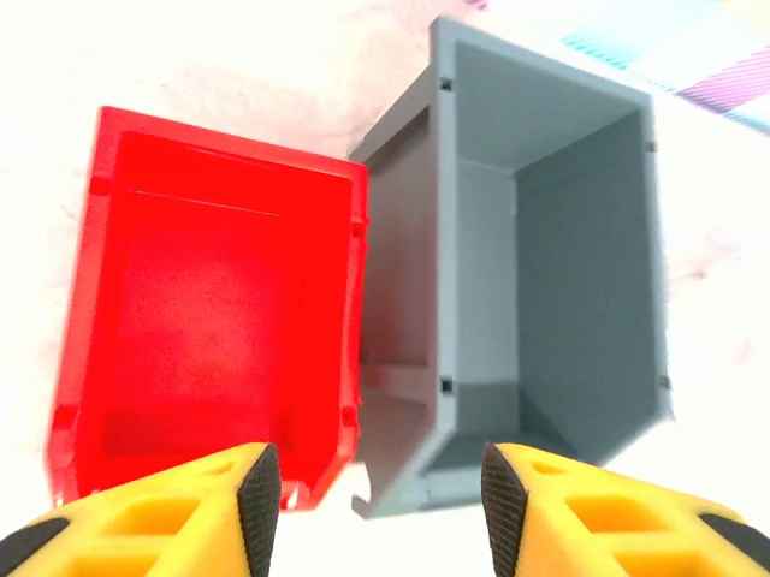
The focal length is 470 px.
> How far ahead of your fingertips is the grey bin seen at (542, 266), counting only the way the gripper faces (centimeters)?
24.8 centimeters
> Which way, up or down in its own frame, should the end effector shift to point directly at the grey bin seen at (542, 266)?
Down
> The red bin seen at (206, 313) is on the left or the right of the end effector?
Left
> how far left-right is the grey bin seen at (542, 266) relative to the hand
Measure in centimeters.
11.9 centimeters to the right
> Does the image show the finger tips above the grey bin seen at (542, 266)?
No
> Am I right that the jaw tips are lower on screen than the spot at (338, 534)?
No
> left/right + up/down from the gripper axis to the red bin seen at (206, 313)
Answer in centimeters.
9.9 centimeters to the left, 5.8 centimeters down
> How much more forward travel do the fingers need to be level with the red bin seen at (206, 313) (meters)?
0.169 meters
